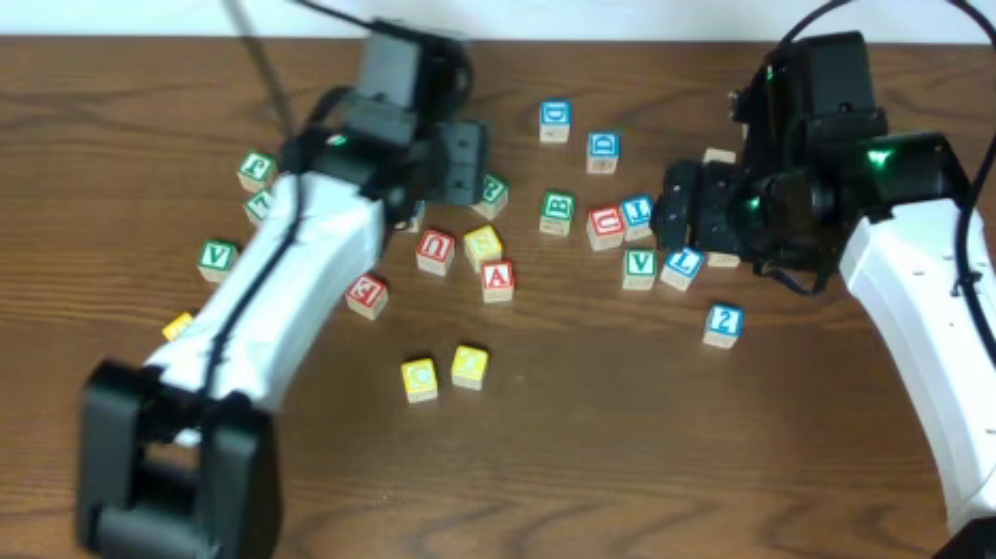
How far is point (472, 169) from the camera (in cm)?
77.3
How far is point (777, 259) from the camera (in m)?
0.723
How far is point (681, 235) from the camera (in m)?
0.734
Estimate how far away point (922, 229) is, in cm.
51.7
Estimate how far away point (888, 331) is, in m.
0.532
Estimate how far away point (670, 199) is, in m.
0.724
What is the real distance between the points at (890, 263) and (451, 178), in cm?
37.1
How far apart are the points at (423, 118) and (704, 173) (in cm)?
20.8
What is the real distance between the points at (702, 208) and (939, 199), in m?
0.204
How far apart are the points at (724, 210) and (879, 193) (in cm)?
18.8
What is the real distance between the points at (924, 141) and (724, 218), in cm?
18.0
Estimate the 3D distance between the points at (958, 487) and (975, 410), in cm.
3.9
